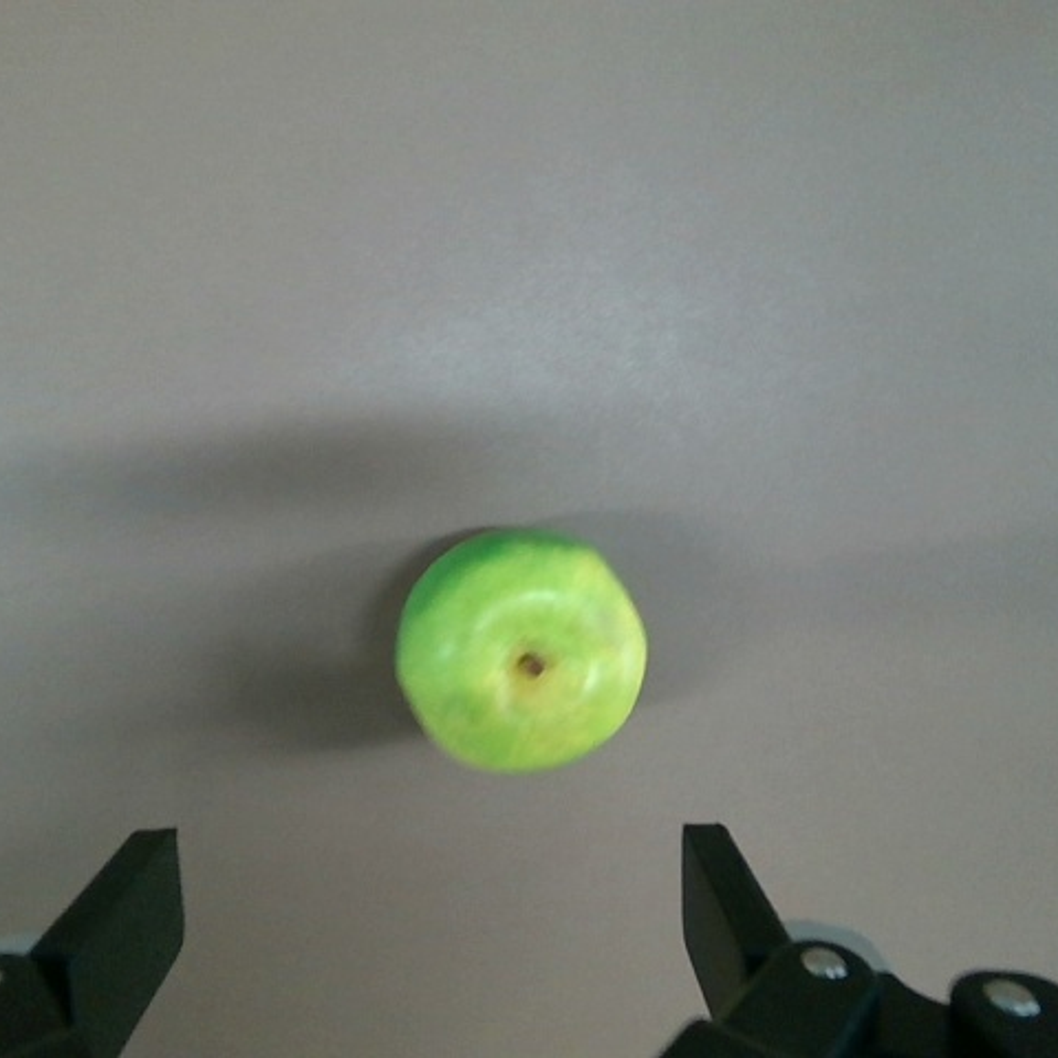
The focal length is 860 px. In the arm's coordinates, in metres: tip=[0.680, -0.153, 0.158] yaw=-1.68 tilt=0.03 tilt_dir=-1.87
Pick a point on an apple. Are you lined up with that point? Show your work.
Apple: at (521, 649)
Where the gripper would land: (440, 684)
Offset right in the picture ≈ 0.026 m
Offset up in the picture ≈ 0.010 m
Picture right, in the arm's axes = (cos(yaw), sin(yaw)) = (cos(-1.68), sin(-1.68)) = (-0.109, -0.994)
Picture up, in the arm's axes = (-sin(yaw), cos(yaw)) = (0.994, -0.109)
Move = offset right * picture right + offset up * picture up = 0.026 * (-0.109, -0.994) + 0.010 * (0.994, -0.109) = (0.007, -0.027) m
Goal = tip + move = (0.680, -0.153) + (0.007, -0.027) = (0.687, -0.180) m
Length of the move = sqrt(0.007^2 + (-0.027)^2) = 0.028 m
Lined up (within 0.02 m)? 0.028 >= 0.02, so no
